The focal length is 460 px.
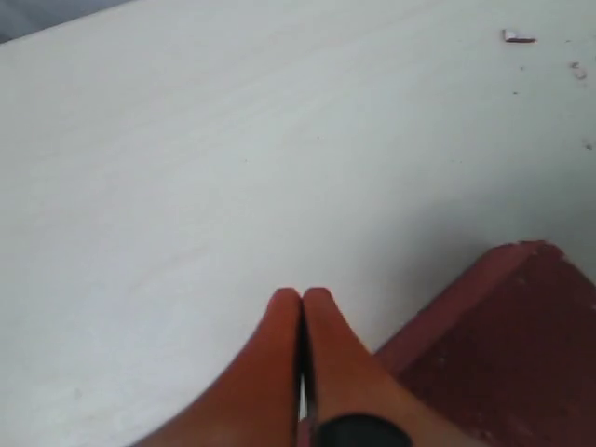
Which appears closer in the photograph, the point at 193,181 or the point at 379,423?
the point at 379,423

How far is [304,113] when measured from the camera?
20.2 centimetres

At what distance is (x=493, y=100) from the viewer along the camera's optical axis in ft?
0.643

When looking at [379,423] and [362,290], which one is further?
[362,290]

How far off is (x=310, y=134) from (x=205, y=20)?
0.075 metres

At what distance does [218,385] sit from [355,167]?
13.5 centimetres

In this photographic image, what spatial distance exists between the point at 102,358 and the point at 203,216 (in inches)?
2.78

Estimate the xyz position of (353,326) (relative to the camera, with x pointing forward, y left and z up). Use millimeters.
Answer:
(185, -23, -50)

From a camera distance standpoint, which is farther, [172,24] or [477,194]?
[172,24]

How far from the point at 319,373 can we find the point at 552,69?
17.9 cm

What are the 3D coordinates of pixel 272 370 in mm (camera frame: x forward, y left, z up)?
(79, 4, -29)

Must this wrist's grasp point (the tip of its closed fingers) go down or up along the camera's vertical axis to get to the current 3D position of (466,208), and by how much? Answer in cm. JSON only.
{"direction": "up", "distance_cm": 3.0}

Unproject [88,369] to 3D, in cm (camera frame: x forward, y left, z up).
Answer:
(19.1, 8.6, -6.9)

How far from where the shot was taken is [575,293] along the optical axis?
135 millimetres

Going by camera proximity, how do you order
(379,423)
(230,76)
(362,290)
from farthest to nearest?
(230,76) → (362,290) → (379,423)

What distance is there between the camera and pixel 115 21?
0.719 feet

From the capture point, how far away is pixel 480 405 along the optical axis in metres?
0.131

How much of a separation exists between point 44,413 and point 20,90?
0.471 feet

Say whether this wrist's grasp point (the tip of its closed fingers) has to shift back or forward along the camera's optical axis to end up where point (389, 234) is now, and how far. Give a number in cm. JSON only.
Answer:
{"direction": "forward", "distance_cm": 7.0}

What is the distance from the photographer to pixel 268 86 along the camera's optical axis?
20.6cm

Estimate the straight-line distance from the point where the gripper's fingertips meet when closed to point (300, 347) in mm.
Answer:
22

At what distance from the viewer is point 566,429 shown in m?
0.131

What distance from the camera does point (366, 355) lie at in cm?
8.4

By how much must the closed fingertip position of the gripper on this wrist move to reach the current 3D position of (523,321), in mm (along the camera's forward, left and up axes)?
(14, -64, -3)

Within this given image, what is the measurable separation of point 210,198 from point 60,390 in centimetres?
9.9

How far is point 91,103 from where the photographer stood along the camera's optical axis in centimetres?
21.2

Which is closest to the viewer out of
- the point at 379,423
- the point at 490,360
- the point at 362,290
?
the point at 379,423
